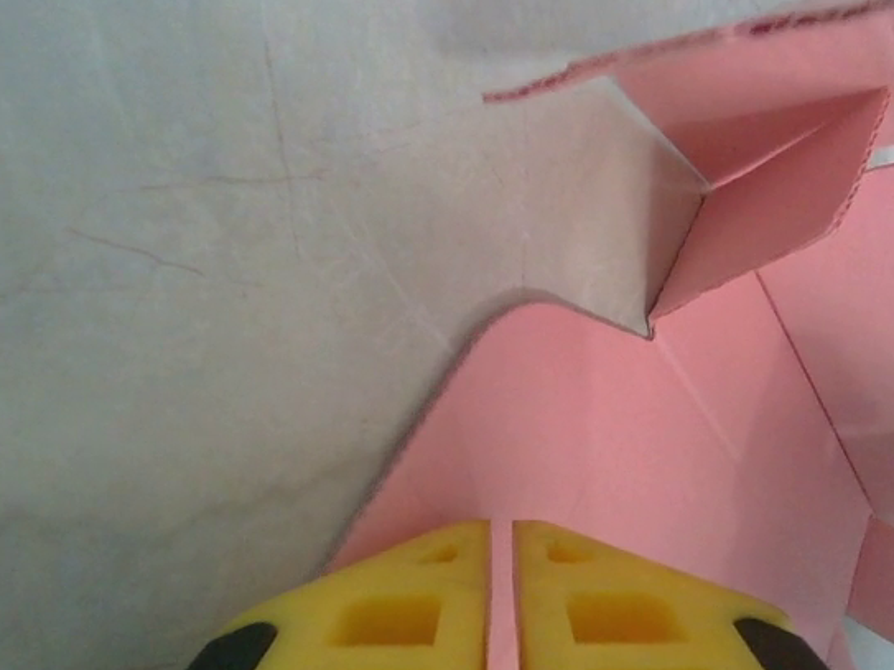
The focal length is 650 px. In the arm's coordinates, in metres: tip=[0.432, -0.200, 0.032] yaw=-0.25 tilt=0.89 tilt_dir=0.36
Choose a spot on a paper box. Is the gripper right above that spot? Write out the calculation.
Paper box: at (637, 427)
Spot straight below the gripper: (463, 542)
Error right in the picture ≈ 0.045 m
Error up in the picture ≈ 0.013 m
Picture right, in the arm's axes = (cos(yaw), sin(yaw)) = (cos(-0.25), sin(-0.25)) = (0.969, -0.247)
Picture up, in the arm's axes = (-sin(yaw), cos(yaw)) = (0.247, 0.969)
Move = error right * picture right + error up * picture up = 0.045 * (0.969, -0.247) + 0.013 * (0.247, 0.969) = (0.047, 0.001) m
Target = tip + move = (0.432, -0.200) + (0.047, 0.001) = (0.479, -0.199) m
Length of the move = sqrt(0.047^2 + 0.001^2) = 0.047 m
Lined up (within 0.02 m)? 0.047 >= 0.02, so no
